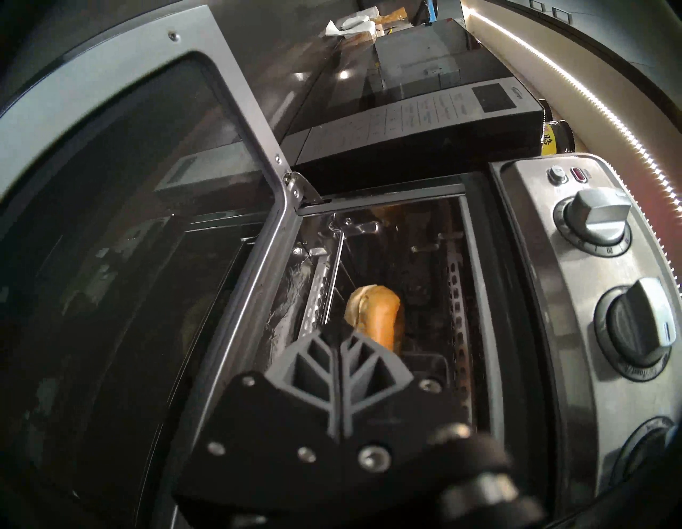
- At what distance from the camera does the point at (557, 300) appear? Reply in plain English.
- Judging by eye, the point at (557, 300) is 4.6in from the camera.
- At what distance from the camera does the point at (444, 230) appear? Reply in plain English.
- Judging by eye, the point at (444, 230) is 9.4in from the camera.
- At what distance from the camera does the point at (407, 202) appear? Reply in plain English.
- Judging by eye, the point at (407, 202) is 8.8in from the camera.
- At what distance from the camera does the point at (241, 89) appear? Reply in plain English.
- Judging by eye, the point at (241, 89) is 7.2in from the camera.
